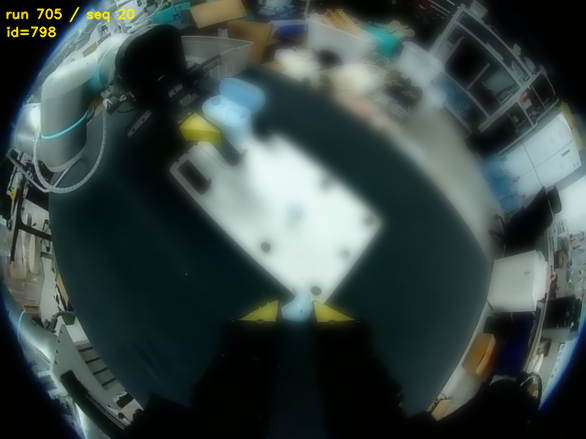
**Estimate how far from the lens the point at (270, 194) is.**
around 25.3 centimeters

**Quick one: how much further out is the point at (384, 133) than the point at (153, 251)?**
around 45.1 centimeters

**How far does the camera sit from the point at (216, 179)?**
around 24.9 centimeters

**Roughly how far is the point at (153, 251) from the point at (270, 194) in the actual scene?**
around 19.0 centimeters

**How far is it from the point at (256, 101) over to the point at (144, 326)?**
around 31.5 centimeters

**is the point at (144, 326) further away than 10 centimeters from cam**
yes

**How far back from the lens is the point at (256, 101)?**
around 12.6 centimeters

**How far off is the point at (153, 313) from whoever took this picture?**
around 19.8 centimeters

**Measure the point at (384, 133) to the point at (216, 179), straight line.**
around 71.4 centimeters

